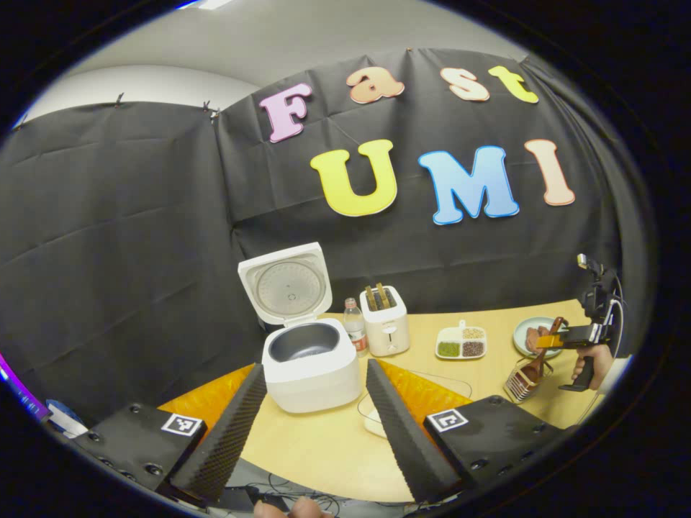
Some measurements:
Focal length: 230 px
Query: What's the camera depth reading for the spot at pixel x=290, y=199?
Result: Around 102.7 cm
Query: Seen from the camera, which is farther off, the white rice cooker at x=312, y=363 or the spot at pixel x=131, y=291?
Result: The spot at pixel x=131, y=291
Query: Estimate the camera's range to the spot at pixel x=451, y=370.
Result: Around 55.6 cm
Query: Compared with the spot at pixel x=470, y=174, is the spot at pixel x=246, y=323 closer to the camera? Yes or no?
Result: No
Query: how far is it the spot at pixel x=470, y=174 to the white rice cooker at x=312, y=363
Result: Around 89.4 cm
Query: 84 cm: is the spot at pixel x=230, y=260 farther than that from the camera? Yes or no?
Result: Yes
